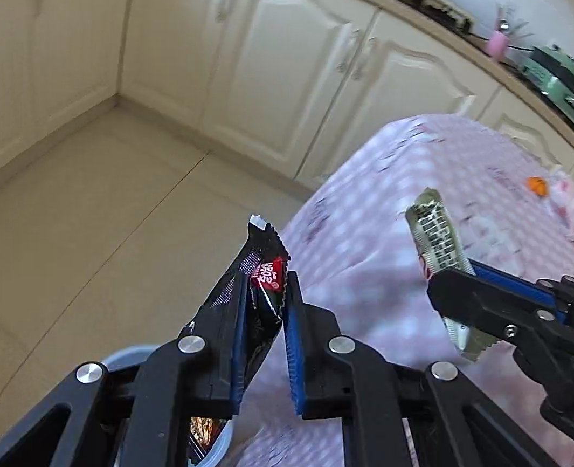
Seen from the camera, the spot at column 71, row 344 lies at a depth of 655 mm.
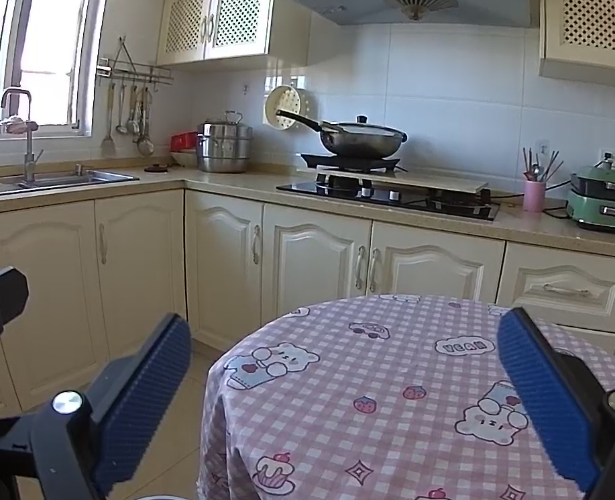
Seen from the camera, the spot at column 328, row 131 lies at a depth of 1456 mm.
